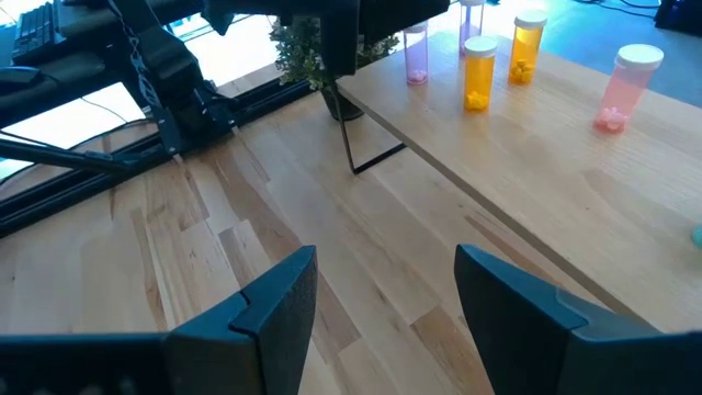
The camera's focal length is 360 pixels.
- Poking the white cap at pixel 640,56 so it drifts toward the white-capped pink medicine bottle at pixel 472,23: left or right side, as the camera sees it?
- Right
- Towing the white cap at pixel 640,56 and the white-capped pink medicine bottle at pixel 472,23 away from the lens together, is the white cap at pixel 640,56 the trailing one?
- Yes
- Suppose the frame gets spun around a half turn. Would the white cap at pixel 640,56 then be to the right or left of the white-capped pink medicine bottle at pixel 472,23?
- Left
